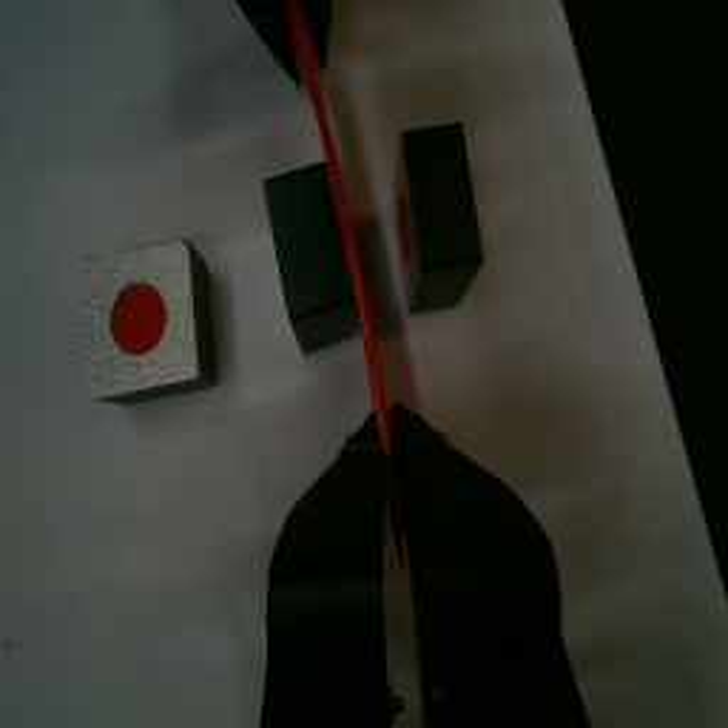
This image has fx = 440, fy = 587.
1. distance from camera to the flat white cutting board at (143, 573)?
That's 159 millimeters.
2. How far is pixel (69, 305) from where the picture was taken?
Around 170 millimeters.
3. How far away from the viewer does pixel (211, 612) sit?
It's about 158 millimeters away.
